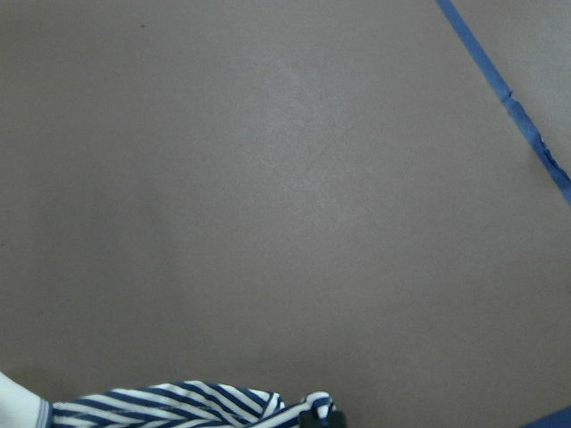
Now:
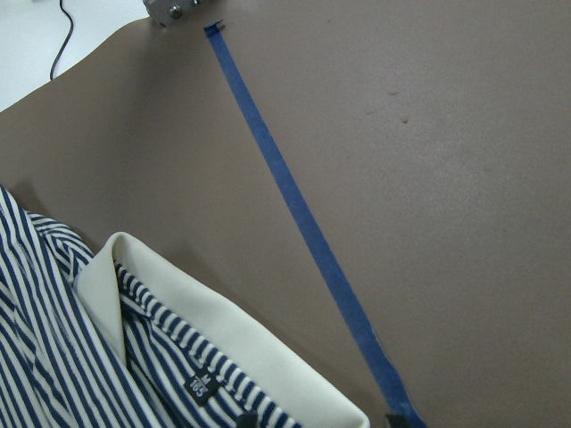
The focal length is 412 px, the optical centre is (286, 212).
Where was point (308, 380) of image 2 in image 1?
out of view
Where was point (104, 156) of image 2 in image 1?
out of view
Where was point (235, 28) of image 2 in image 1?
out of view
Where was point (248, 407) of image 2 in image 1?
out of view
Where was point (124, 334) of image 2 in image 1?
out of view
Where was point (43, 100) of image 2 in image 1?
out of view
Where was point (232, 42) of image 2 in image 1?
out of view
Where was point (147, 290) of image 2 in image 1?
out of view
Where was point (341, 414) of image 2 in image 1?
out of view
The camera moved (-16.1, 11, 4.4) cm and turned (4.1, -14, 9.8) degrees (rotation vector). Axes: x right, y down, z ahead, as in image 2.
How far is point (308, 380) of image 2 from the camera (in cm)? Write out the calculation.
In image 1: out of view, so can't triangulate
Depth by eye ≈ 17.7 cm
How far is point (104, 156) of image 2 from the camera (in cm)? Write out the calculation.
In image 1: out of view, so can't triangulate
Depth by eye ≈ 29.6 cm
